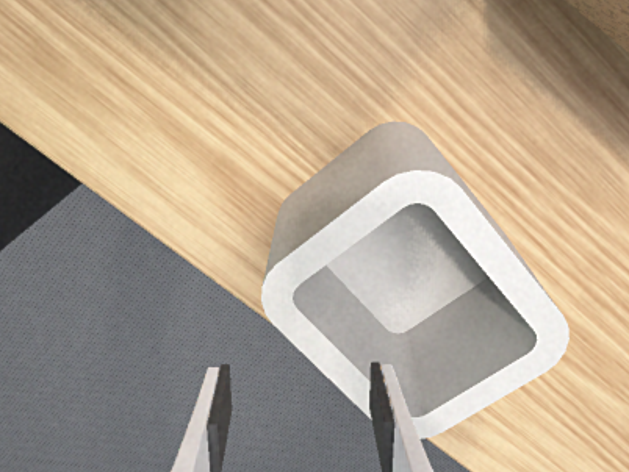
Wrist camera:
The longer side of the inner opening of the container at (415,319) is 6.0 centimeters.
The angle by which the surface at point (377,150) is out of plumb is 0°.
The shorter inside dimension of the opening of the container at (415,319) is 4.8 centimeters.
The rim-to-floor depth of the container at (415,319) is 4.5 centimeters.
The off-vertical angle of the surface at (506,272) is 90°.
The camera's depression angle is 65°.
